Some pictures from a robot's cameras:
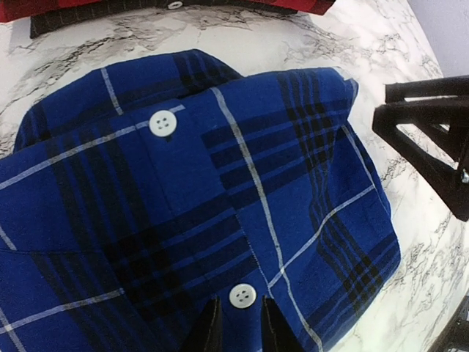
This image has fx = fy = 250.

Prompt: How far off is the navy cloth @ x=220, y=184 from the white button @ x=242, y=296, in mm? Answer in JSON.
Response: {"result_mm": 53}

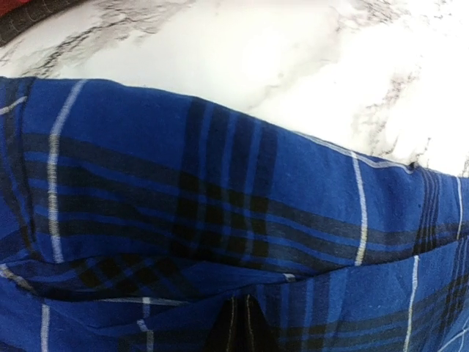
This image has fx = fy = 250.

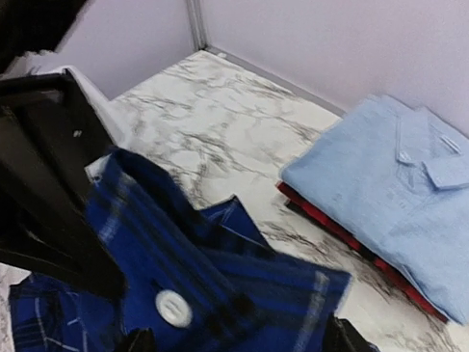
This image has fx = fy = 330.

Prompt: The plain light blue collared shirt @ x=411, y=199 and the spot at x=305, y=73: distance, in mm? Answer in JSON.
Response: {"result_mm": 349}

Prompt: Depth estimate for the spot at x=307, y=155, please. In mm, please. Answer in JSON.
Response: {"result_mm": 402}

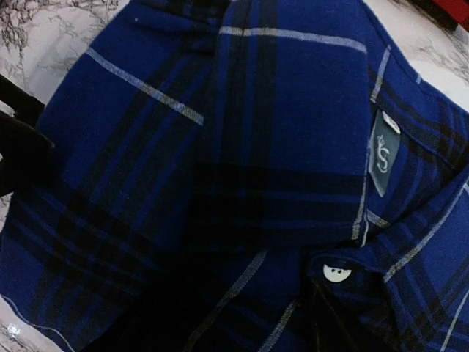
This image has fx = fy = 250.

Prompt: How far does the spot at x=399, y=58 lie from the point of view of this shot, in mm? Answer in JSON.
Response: {"result_mm": 96}

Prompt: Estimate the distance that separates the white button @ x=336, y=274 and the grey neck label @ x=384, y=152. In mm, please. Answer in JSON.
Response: {"result_mm": 51}

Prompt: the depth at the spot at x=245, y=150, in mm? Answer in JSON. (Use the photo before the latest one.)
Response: {"result_mm": 521}

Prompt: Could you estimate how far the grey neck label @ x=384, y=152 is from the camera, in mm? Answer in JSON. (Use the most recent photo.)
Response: {"result_mm": 88}

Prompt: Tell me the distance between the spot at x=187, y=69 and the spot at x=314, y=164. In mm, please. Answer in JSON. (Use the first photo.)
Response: {"result_mm": 96}

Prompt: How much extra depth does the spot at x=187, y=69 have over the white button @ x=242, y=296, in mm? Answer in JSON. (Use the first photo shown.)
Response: {"result_mm": 35}

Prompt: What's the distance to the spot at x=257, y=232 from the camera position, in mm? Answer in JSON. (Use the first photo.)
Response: {"result_mm": 115}

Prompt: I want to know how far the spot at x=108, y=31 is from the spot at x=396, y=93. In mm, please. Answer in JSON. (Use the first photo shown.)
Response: {"result_mm": 220}

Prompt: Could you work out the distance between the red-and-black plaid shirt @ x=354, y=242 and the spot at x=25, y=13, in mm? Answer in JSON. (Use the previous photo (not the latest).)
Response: {"result_mm": 359}

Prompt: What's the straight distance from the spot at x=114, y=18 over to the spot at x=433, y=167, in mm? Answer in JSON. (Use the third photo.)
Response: {"result_mm": 652}

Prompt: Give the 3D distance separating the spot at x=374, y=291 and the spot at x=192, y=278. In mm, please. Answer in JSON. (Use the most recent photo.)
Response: {"result_mm": 71}

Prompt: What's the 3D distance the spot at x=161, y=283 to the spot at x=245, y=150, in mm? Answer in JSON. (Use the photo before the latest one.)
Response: {"result_mm": 431}

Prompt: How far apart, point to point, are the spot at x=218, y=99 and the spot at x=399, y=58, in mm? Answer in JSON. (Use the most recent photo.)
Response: {"result_mm": 97}

